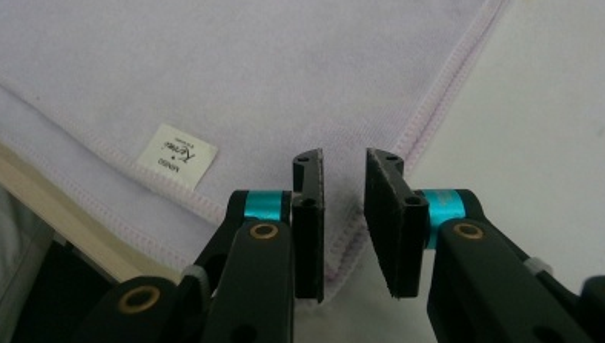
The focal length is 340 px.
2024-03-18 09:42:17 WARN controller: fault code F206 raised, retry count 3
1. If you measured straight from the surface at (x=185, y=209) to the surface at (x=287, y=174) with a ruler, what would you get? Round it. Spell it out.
Four centimetres
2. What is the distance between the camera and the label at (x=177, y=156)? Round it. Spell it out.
Fourteen centimetres
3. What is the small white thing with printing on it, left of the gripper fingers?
A fabric label
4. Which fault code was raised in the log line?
F206
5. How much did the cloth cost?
Can't tell from the photo
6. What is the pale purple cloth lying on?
A light-colored tabletop
